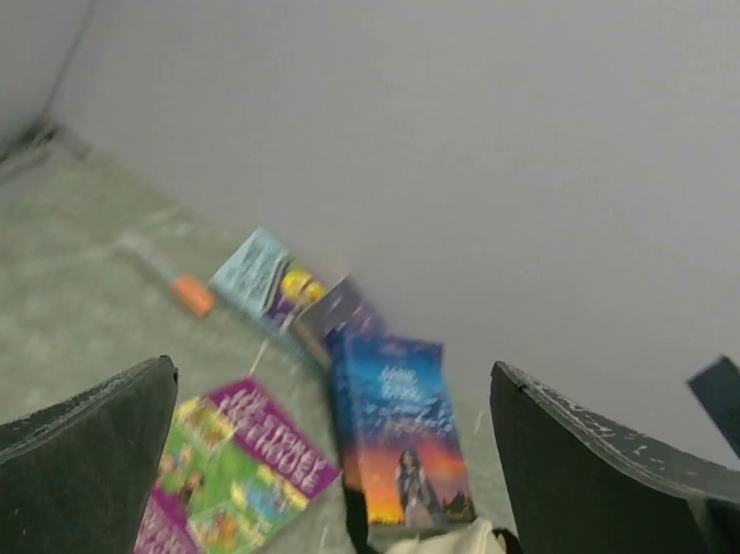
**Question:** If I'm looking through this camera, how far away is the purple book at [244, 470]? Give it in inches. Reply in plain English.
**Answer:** 17.1 inches, roughly.

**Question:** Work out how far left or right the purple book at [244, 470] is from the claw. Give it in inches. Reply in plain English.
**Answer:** 3.2 inches to the left, approximately.

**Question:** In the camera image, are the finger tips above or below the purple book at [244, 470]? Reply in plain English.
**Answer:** The finger tips appear above the purple book at [244, 470] in the camera image.

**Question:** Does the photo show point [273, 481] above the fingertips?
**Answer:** No.

